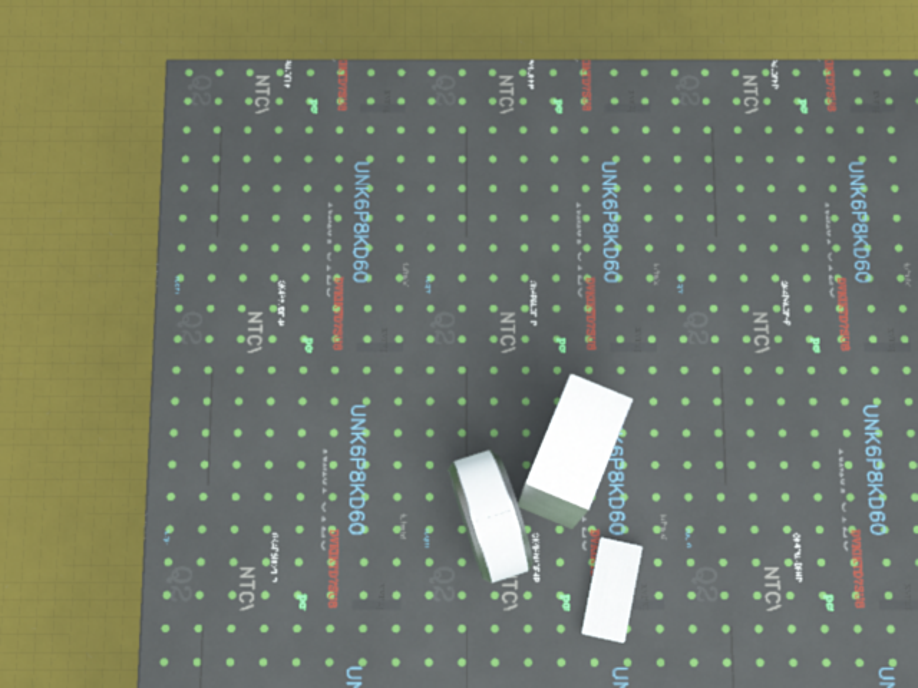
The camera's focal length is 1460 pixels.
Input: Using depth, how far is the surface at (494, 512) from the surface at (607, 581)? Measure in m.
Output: 0.115 m
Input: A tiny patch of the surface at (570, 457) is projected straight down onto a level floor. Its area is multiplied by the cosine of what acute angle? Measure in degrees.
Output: 0°
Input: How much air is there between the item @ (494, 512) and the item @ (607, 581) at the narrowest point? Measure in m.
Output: 0.048 m
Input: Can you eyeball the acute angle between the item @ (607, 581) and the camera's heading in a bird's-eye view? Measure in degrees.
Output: 13°
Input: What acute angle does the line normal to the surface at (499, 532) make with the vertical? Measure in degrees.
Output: 21°
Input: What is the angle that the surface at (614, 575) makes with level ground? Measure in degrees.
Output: 0°
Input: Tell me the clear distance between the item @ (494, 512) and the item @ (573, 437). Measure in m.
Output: 0.005 m
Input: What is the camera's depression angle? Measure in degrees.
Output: 78°
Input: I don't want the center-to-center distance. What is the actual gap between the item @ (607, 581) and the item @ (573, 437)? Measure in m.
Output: 0.020 m
